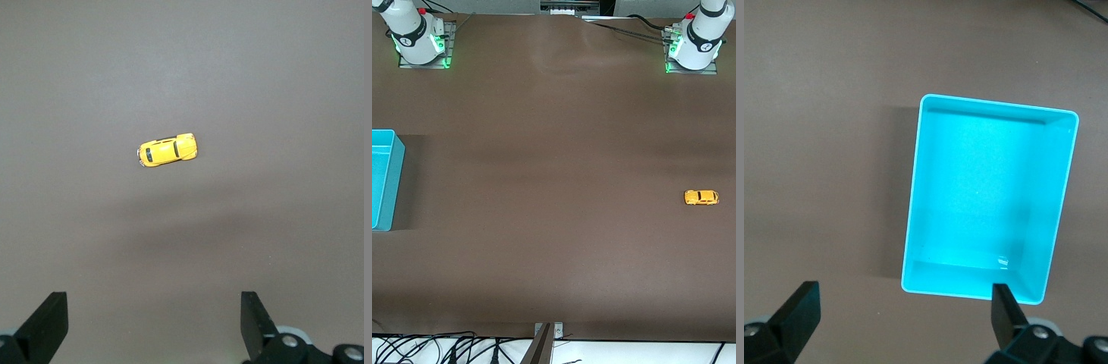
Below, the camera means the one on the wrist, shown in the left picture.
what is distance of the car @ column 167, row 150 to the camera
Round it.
53 cm
